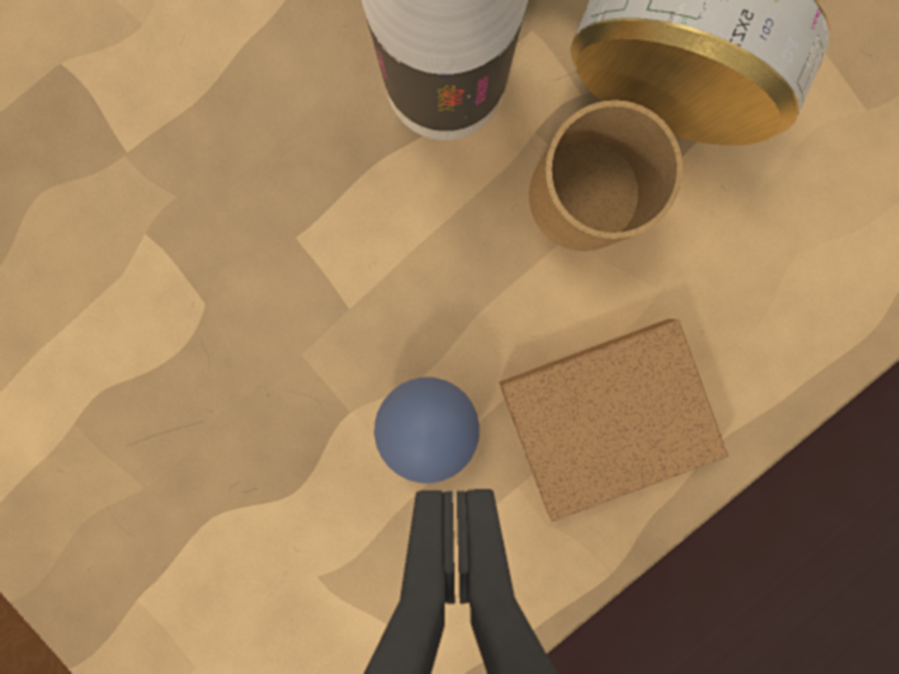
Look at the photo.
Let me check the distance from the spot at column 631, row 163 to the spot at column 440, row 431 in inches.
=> Roughly 5.4 inches.
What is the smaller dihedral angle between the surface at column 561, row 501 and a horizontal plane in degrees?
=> Roughly 0 deg.
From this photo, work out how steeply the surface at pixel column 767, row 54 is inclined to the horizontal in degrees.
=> Roughly 19 deg.
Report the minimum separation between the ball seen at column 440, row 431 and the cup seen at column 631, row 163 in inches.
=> Roughly 2.9 inches.
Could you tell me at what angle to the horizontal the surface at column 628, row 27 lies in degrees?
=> Roughly 57 deg.
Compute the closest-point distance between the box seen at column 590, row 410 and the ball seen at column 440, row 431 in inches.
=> Roughly 0.5 inches.
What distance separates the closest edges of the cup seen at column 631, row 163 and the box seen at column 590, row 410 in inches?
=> Roughly 1.5 inches.
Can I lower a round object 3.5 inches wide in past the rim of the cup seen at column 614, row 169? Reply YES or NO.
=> NO.
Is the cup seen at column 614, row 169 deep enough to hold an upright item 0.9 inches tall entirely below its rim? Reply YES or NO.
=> YES.
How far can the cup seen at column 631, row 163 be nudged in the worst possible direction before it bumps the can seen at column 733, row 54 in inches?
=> Roughly 0.5 inches.
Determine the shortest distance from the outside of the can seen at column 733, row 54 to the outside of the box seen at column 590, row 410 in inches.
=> Roughly 2.8 inches.
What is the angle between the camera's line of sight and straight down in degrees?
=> Roughly 2 deg.
